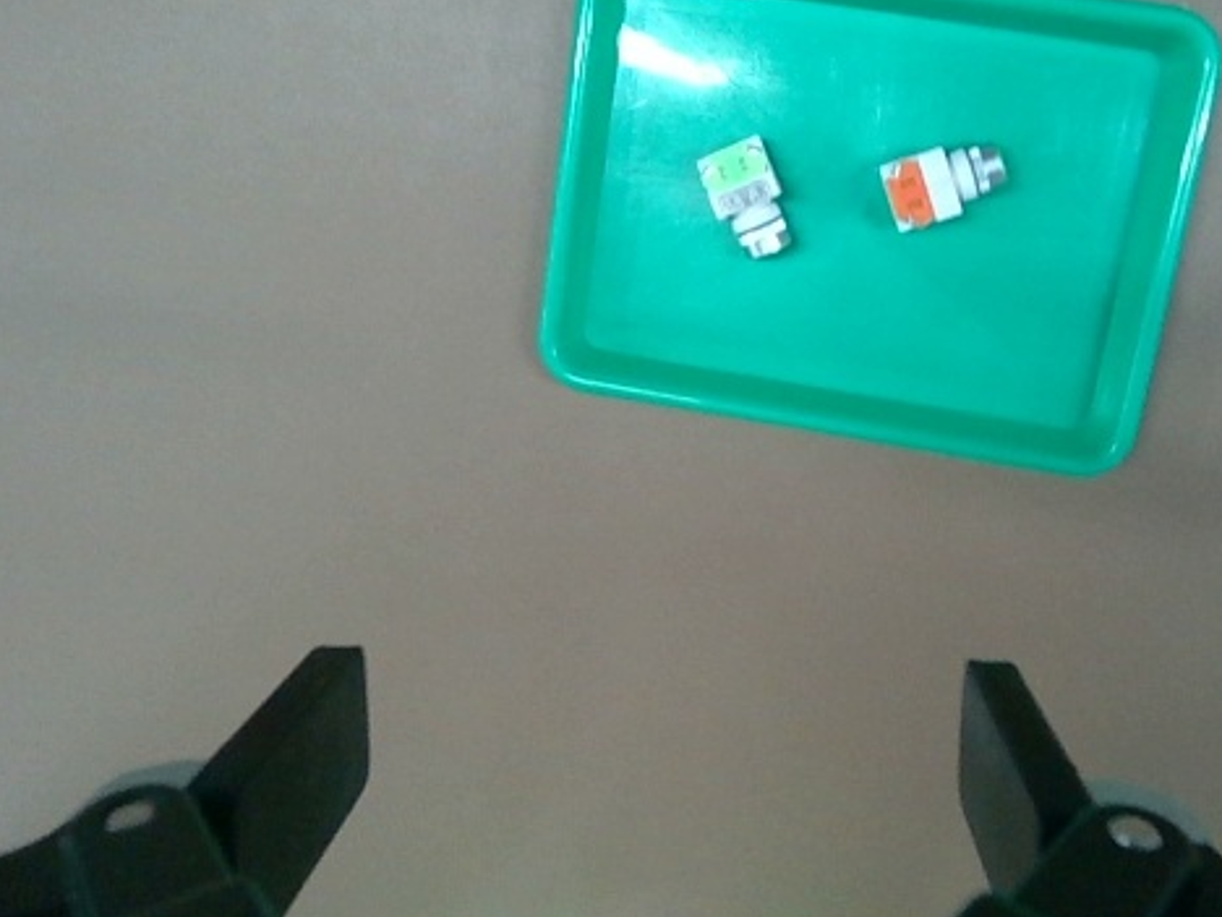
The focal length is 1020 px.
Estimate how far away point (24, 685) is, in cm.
67.9
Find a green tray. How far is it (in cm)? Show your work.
Location: (990, 335)
Opposite edges: (558, 161), (1179, 247)
Apparent size = √((1179 − 558)² + (247 − 161)²) = 627 px
Real size ≈ 33.8 cm
Depth = focal length × real size ÷ apparent size = 1020 × 33.8 ÷ 627 = 55.0 cm
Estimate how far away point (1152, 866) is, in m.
0.100
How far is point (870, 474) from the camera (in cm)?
59.6
